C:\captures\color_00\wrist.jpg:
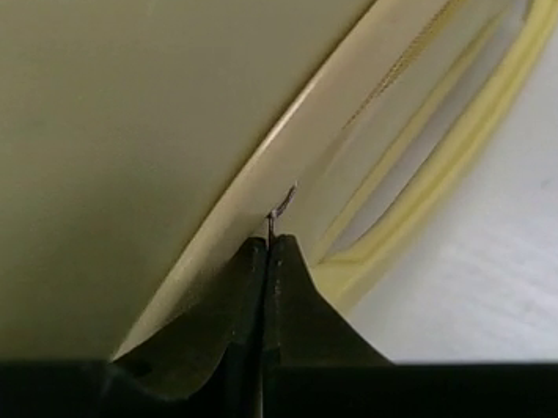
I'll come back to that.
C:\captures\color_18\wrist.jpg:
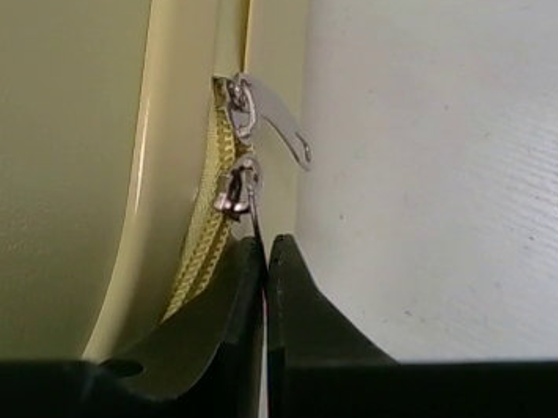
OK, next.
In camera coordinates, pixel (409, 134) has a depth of 9.5 inches.
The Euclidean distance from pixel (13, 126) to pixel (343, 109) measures 6.2 inches.
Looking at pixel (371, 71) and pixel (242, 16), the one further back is pixel (371, 71).
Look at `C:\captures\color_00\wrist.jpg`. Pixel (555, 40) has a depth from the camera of 10.8 inches.
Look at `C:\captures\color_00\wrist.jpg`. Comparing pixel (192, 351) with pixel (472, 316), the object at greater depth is pixel (472, 316).
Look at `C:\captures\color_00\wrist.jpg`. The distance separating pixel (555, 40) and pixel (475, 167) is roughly 2.9 inches.
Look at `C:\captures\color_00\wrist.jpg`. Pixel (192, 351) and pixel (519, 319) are 7.4 inches apart.
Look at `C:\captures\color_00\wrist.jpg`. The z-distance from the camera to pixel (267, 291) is 4.2 inches.
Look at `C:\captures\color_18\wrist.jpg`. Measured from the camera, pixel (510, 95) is 9.1 inches away.
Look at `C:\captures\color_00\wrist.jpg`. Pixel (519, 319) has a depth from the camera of 9.4 inches.
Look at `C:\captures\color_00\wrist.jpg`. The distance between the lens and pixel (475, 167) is 10.2 inches.
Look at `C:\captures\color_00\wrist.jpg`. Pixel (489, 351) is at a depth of 9.3 inches.
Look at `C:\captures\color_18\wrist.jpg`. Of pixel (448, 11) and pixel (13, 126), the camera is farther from pixel (448, 11).
